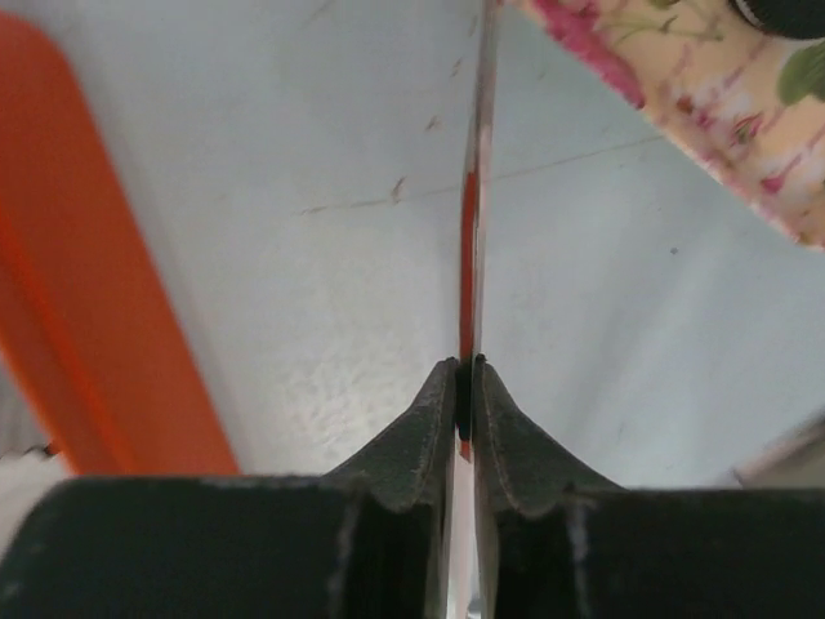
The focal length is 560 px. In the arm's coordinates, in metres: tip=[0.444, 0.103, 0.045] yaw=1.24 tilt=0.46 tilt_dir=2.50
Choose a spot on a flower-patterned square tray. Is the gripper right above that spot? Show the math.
Flower-patterned square tray: pixel (743, 142)
Going straight down, the gripper lands at: (449, 318)
Offset right in the picture ≈ 0.087 m
Offset up in the picture ≈ 0.054 m
Picture right, in the arm's axes = (cos(yaw), sin(yaw)) = (cos(1.24), sin(1.24)) = (0.325, 0.946)
Picture up, in the arm's axes = (-sin(yaw), cos(yaw)) = (-0.946, 0.325)
Move = offset right × picture right + offset up × picture up = 0.087 × (0.325, 0.946) + 0.054 × (-0.946, 0.325) = (-0.023, 0.100) m
New position = tip + move = (0.444, 0.103) + (-0.023, 0.100) = (0.421, 0.203) m
Distance to move = √((-0.023)² + 0.100²) = 0.103 m
Lined up (within 0.02 m)? 0.103 ≥ 0.02, so no
